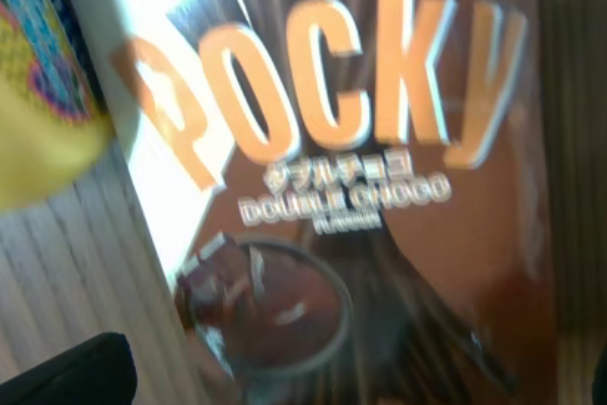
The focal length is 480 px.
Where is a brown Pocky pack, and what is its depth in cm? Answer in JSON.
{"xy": [315, 49], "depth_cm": 6.9}
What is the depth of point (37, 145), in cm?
6.7
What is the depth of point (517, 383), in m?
0.096
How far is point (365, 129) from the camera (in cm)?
7.3
